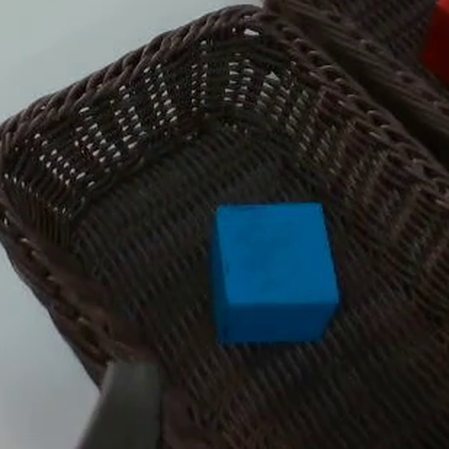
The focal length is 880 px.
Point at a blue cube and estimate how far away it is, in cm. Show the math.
Position in the image: (276, 292)
Endpoints: (273, 205), (276, 342)
Size in the image = √((276 − 273)² + (342 − 205)²) = 137 px
Real size ≈ 6.5 cm
Depth = focal length × real size ÷ size in the image = 880 × 6.5 ÷ 137 = 41.8 cm
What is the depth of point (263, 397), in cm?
41.4
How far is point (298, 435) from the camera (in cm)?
40.4
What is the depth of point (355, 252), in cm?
45.3
